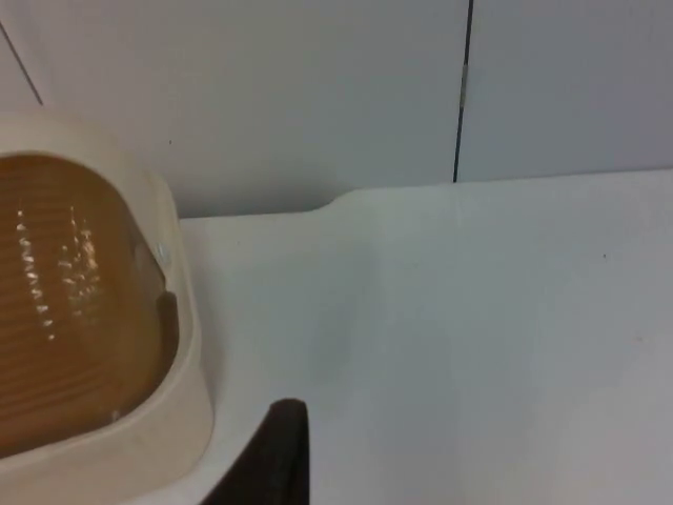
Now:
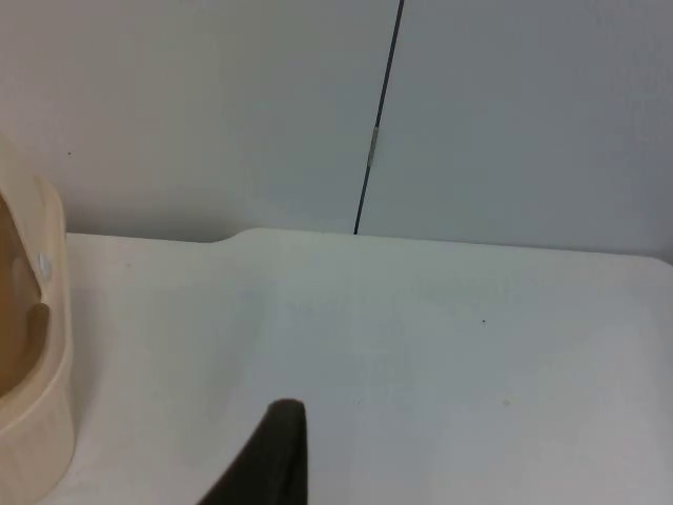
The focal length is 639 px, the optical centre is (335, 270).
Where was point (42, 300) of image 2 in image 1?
[167, 286]
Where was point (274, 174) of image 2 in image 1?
[365, 132]
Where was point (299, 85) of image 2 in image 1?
[379, 37]
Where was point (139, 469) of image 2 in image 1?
hidden
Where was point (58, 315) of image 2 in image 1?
[183, 299]
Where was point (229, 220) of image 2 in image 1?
[327, 186]
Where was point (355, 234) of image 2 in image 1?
[455, 182]
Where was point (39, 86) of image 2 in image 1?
[133, 83]
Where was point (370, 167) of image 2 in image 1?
[463, 110]
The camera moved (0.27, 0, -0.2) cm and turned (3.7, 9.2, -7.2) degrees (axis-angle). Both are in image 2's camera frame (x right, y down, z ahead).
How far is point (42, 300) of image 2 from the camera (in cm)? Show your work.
Same point in image 1: (167, 286)
Lens distortion: small
Without the rotation = (167, 286) rotated by (-3.7, -9.2, 7.2) degrees = (48, 300)
Parallax in x = 48 - 42 = 6 px, too small to triangulate
Depth by eye ≈ 42.7 cm
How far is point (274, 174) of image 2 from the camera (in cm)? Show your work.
Same point in image 1: (365, 132)
Lens distortion: small
Without the rotation = (365, 132) rotated by (-3.7, -9.2, 7.2) degrees = (277, 173)
Parallax in x = 277 - 274 = 3 px, too small to triangulate
Depth by eye ≈ 64.4 cm
